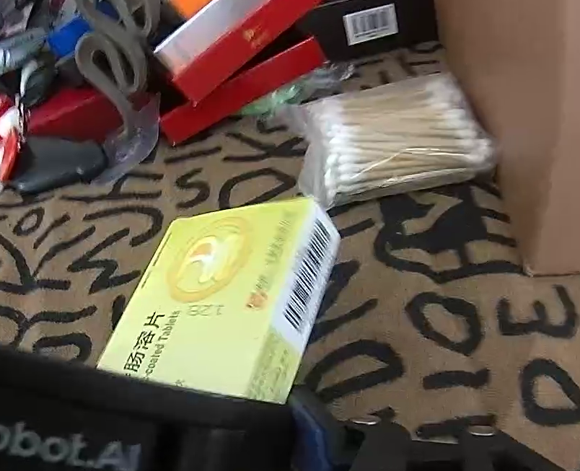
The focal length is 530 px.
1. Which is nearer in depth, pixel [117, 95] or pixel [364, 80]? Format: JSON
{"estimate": "pixel [117, 95]"}
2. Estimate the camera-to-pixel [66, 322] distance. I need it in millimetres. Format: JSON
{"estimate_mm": 220}
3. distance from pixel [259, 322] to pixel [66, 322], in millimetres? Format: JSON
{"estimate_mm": 117}
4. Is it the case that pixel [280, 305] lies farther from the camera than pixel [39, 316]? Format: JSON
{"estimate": false}
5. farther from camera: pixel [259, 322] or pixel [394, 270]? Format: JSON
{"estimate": "pixel [394, 270]"}
